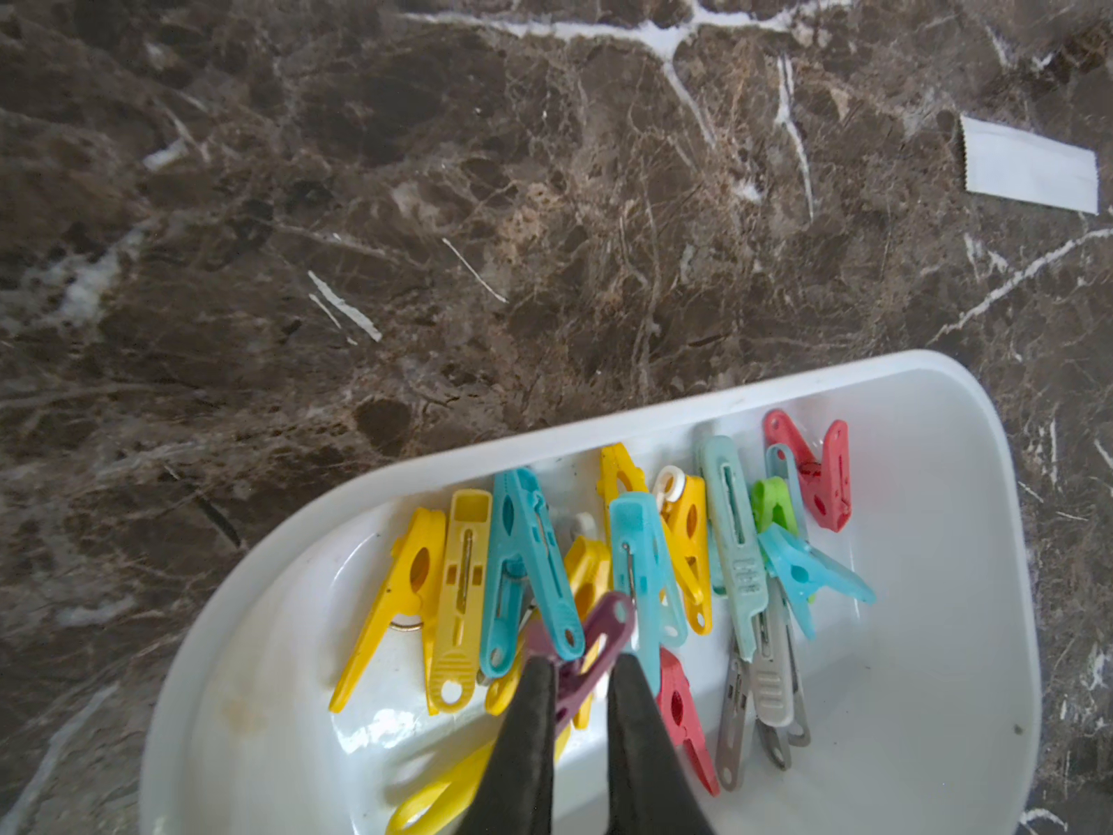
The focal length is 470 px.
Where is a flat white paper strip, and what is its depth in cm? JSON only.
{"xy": [1031, 167], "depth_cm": 29.2}
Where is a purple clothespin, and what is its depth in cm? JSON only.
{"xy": [604, 630], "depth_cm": 12.8}
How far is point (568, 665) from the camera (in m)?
0.12
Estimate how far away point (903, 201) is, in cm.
24.6
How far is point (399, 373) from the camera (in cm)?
14.7
